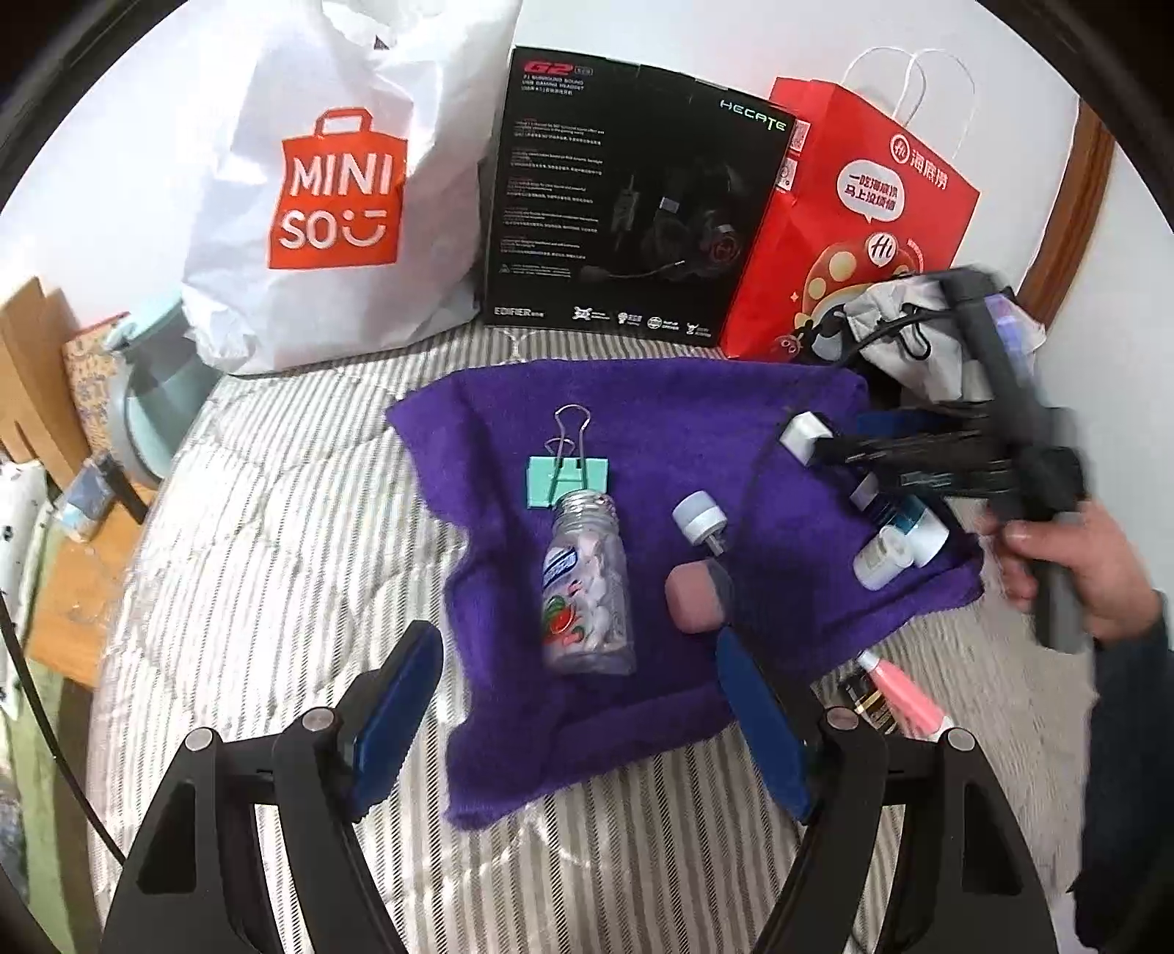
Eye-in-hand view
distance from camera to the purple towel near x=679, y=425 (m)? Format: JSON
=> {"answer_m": 0.297}
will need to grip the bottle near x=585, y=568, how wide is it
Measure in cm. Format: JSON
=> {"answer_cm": 3.6}
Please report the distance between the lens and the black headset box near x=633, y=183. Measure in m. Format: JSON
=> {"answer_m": 0.261}
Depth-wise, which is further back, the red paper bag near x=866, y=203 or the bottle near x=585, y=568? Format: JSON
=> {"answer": "red paper bag"}
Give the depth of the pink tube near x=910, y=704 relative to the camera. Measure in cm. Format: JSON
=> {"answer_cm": 18.6}
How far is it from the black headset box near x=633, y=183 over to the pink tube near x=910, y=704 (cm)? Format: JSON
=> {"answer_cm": 38.2}
